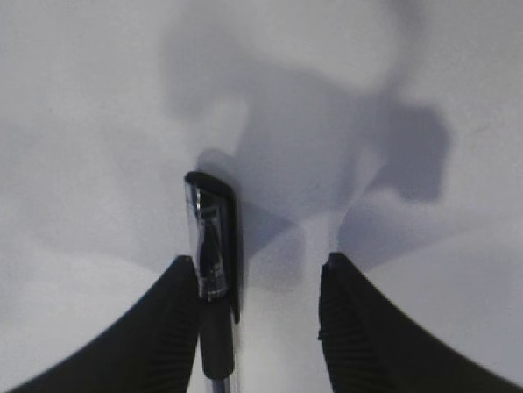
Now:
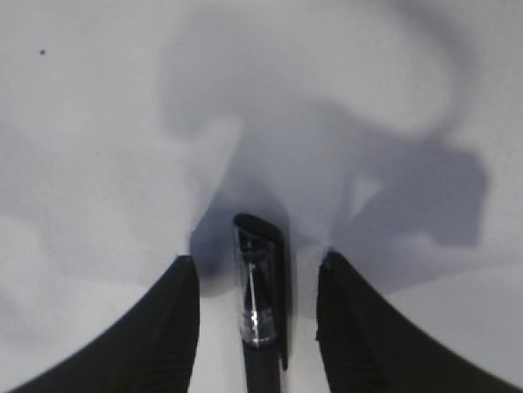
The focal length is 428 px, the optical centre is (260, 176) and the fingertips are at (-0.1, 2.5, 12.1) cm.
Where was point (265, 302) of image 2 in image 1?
[217, 256]
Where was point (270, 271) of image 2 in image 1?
[221, 226]
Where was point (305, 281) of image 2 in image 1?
[258, 236]
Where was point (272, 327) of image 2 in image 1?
[223, 280]
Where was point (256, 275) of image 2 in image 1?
[209, 231]
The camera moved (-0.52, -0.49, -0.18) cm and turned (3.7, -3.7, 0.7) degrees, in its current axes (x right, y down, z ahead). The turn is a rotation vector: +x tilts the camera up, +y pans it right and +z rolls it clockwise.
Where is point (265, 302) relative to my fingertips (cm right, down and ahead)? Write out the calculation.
Same point in image 1: (217, 256)
Lens distortion: small
Corrected for the turn = (217, 256) rotated by (-3.7, 3.7, -0.7) degrees = (246, 285)
Parallax in x = 246 - 265 = -19 px
Pixels from centre = 246 - 260 = -14 px
Depth = (focal length * move right - pixels from centre * move ahead) / parallax = (428 * (-0.52) - (-14) * (-0.18)) / (-19) = (-222.56 - 2.52) / (-19) = -225.08 / (-19) = 11.8 cm
Right of the camera = (x - centre x) * depth / focal length = (265 - 260) * 11.8 / 428 = 0.1 cm
Down from the camera = (y - centre y) * depth / focal length = (302 - 176) * 11.8 / 428 = 3.5 cm
From the fingertips = (right, down, depth) - fingertips = (0.1, 3.5, 11.8) - (-0.1, 2.5, 12.1) = (0.2, 1.0, -0.3) cm
Is that point where the fingertips would close? yes
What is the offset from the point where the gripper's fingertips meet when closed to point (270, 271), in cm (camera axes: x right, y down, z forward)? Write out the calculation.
Same point in image 1: (221, 226)
Lens distortion: small
Corrected for the turn = (221, 226) rotated by (-3.7, 3.7, -0.7) degrees = (249, 254)
Parallax in x = 249 - 270 = -21 px
Pixels from centre = 249 - 260 = -11 px
Depth = (focal length * move right - pixels from centre * move ahead) / parallax = (428 * (-0.52) - (-11) * (-0.18)) / (-21) = (-222.56 - 1.98) / (-21) = -224.54 / (-21) = 10.7 cm
Right of the camera = (x - centre x) * depth / focal length = (270 - 260) * 10.7 / 428 = 0.2 cm
Down from the camera = (y - centre y) * depth / focal length = (271 - 176) * 10.7 / 428 = 2.4 cm
From the fingertips = (right, down, depth) - fingertips = (0.2, 2.4, 10.7) - (-0.1, 2.5, 12.1) = (0.3, -0.1, -1.4) cm
Is that point where the fingertips would close? yes
